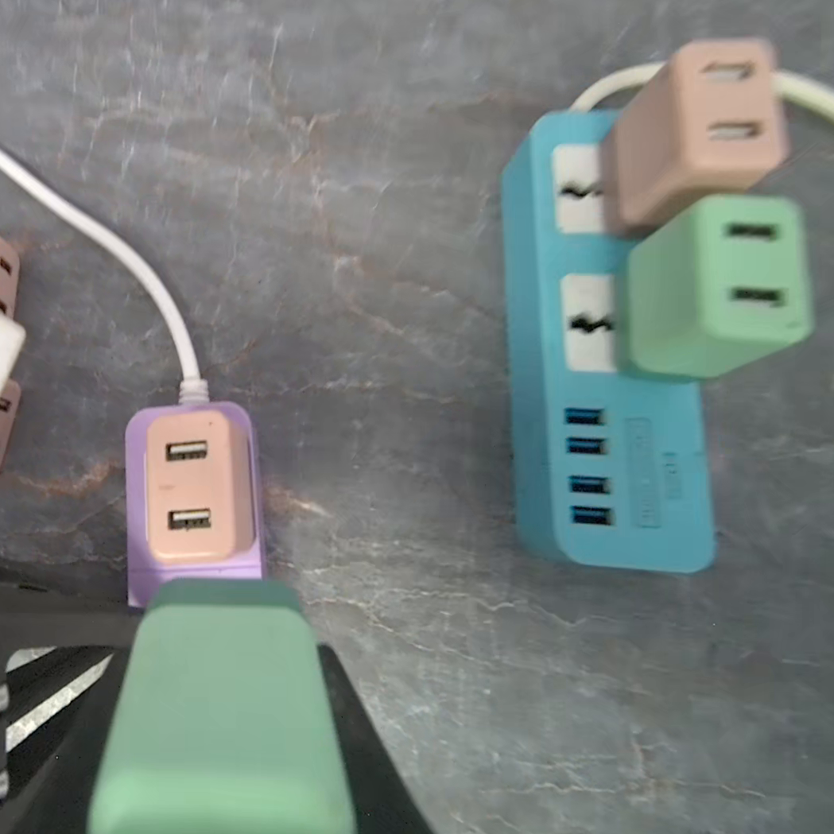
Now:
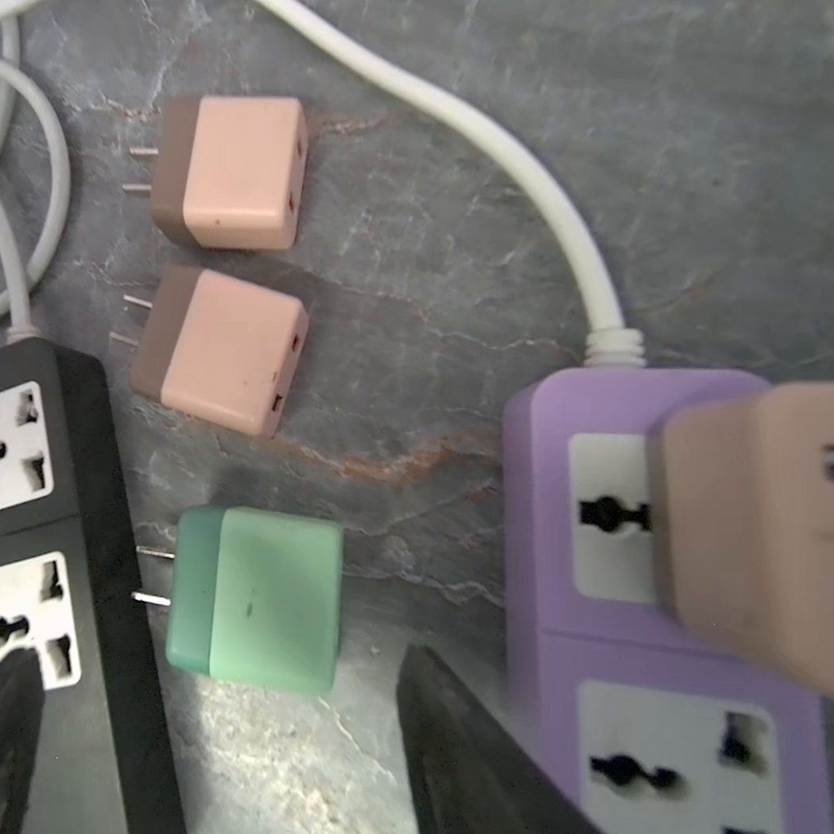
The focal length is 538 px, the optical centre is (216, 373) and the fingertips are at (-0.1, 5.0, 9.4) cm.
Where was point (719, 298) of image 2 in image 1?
[260, 354]
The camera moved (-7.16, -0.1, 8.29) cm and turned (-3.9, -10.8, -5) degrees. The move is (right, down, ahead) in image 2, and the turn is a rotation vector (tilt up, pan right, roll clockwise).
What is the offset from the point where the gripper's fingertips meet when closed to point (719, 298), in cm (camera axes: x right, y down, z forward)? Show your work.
Same point in image 1: (260, 354)
Lens distortion: small
With the camera's turn undone = (260, 354) rotated by (3.9, 10.8, 5) degrees = (369, 324)
Parallax in x = 369 − 719 = -350 px
Pixels from centre = 369 − 216 = 153 px
Depth = (focal length × move right − pixels from centre × move ahead) ÷ parallax = (538 × (-7.16) − 153 × 8.29) ÷ (-350) = (-3852.08 − 1268.37) ÷ (-350) = -5120.45 ÷ (-350) = 14.6 cm
Right of the camera = (x − centre x) × depth ÷ focal length = (719 − 216) × 14.6 ÷ 538 = 13.7 cm
Down from the camera = (y − centre y) × depth ÷ focal length = (298 − 373) × 14.6 ÷ 538 = -2.0 cm
From the fingertips = (right, down, depth) − fingertips = (13.7, -2.0, 14.6) − (-0.1, 5.0, 9.4) = (13.8, -7.0, 5.2) cm
Between the fingers? no
